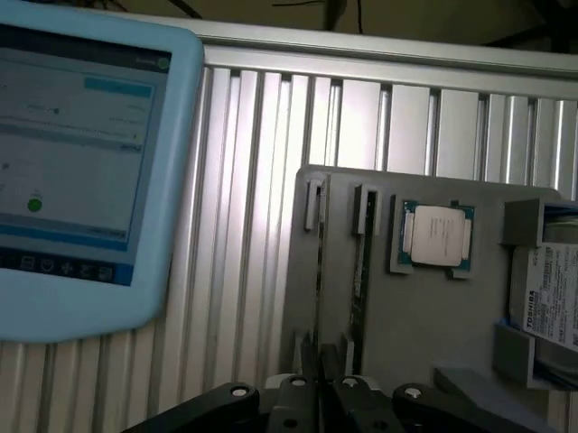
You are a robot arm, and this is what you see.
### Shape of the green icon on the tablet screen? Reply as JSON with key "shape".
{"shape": "circle"}

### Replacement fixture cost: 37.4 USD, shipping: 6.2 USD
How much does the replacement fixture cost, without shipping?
The replacement fixture costs 37.4 USD.

### please estimate depth for the CPU chip at column 436, row 236
A rough figure will do.
256 millimeters

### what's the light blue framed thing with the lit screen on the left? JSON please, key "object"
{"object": "tablet or touchscreen display"}

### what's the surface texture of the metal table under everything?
Parallel ridges and grooves

### does the ram at column 361, row 262 exceed 110 millimeters in distance from the camera
Answer yes or no.
Yes

